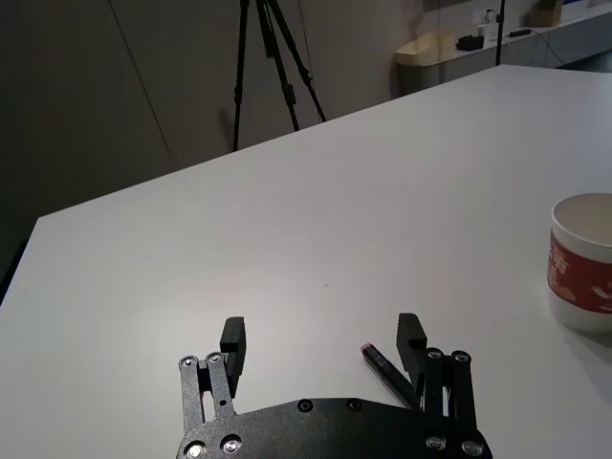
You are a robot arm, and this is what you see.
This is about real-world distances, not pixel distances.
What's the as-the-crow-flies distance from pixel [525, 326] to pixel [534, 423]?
Straight line: 0.096 m.

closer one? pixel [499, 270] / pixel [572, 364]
Pixel [572, 364].

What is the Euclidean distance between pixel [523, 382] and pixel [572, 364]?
Around 0.049 m, point to point.

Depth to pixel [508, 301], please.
0.390 m or so.

